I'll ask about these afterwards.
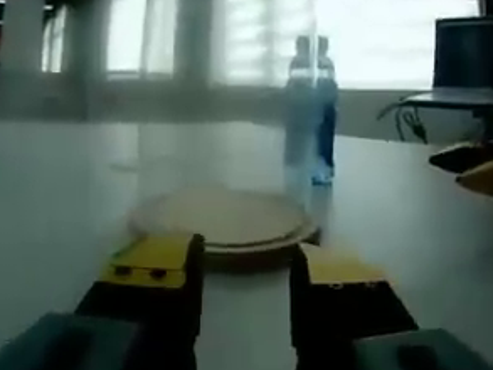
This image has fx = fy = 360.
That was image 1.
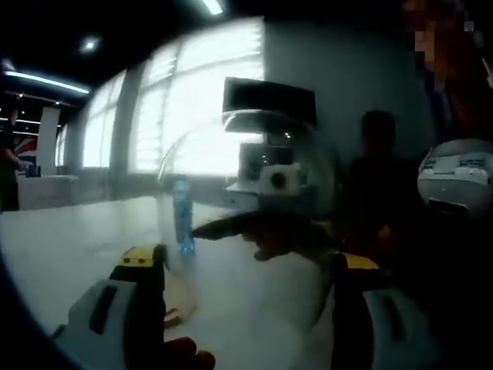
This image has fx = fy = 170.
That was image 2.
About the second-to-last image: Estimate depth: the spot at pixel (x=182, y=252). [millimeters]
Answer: 111
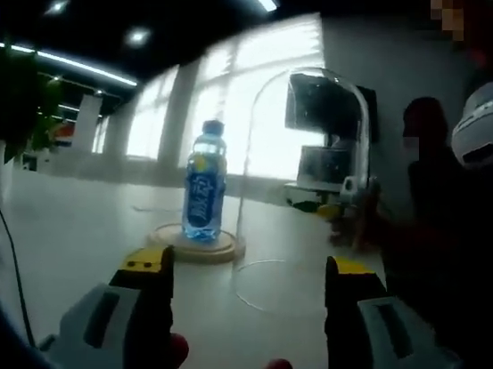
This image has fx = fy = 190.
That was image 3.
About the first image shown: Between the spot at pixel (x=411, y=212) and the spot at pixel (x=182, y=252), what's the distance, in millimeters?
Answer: 332
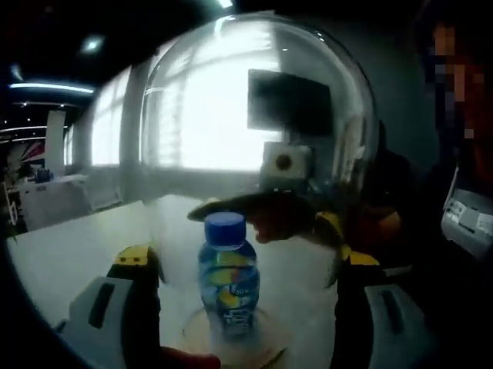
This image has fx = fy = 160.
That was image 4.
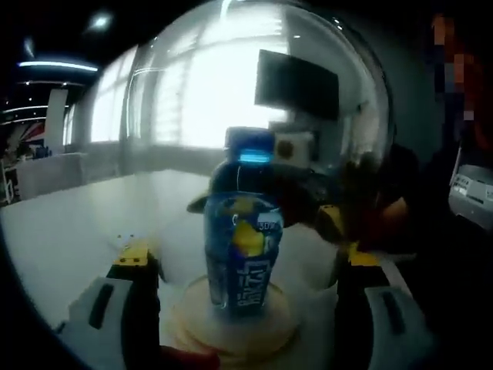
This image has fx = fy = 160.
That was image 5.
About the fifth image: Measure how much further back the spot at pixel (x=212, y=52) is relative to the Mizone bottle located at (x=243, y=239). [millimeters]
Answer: 1187
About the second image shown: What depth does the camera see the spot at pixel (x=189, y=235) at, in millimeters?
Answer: 436
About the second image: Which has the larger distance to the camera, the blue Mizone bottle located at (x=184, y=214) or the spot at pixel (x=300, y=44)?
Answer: spot at pixel (x=300, y=44)
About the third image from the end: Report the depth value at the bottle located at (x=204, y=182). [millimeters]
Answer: 299
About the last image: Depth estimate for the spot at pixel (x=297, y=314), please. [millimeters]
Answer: 160
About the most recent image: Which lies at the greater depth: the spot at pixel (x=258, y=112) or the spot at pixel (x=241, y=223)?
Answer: spot at pixel (x=258, y=112)
